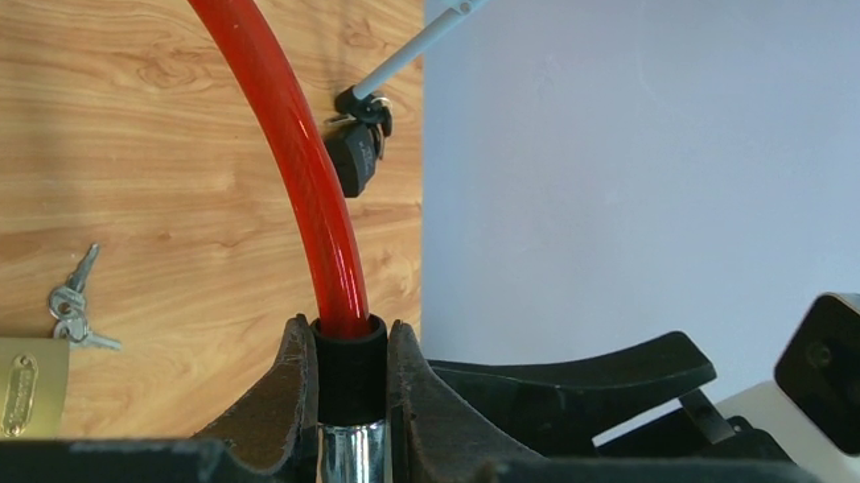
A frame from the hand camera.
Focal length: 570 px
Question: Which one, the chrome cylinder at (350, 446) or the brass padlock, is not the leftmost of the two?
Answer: the chrome cylinder

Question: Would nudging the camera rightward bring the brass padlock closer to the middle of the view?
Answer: no

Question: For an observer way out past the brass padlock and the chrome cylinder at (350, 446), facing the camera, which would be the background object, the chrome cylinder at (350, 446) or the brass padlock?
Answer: the chrome cylinder

